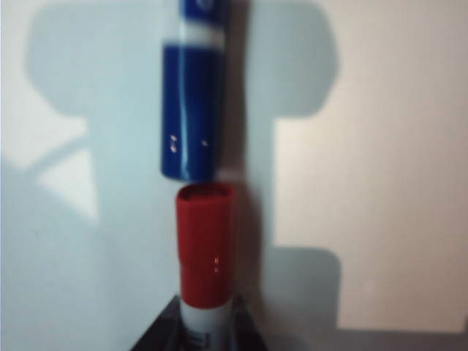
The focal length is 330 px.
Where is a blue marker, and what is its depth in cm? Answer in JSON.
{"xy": [194, 38], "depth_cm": 7.3}
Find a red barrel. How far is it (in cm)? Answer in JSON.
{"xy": [205, 205], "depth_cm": 7.8}
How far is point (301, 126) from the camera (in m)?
0.089
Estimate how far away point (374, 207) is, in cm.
9.3
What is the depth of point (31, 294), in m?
0.109
